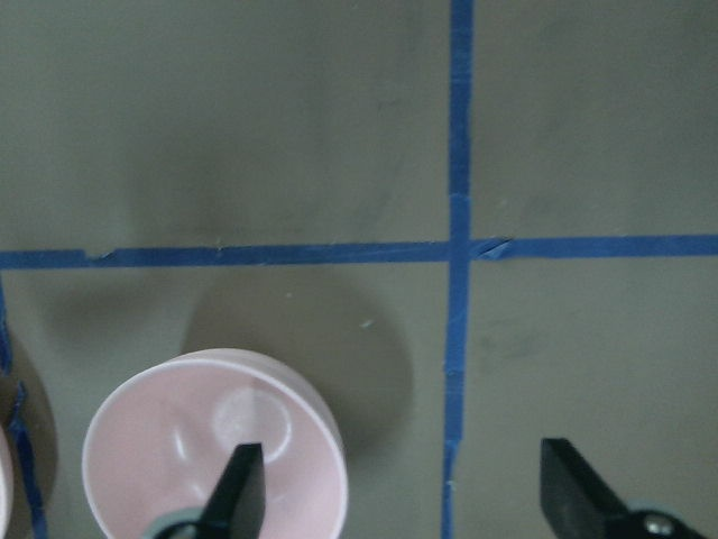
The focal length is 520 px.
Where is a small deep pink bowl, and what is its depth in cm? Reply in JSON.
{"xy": [163, 437], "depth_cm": 26.9}
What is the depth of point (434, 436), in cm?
27.3
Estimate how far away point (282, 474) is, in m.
0.278
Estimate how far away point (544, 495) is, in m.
0.147
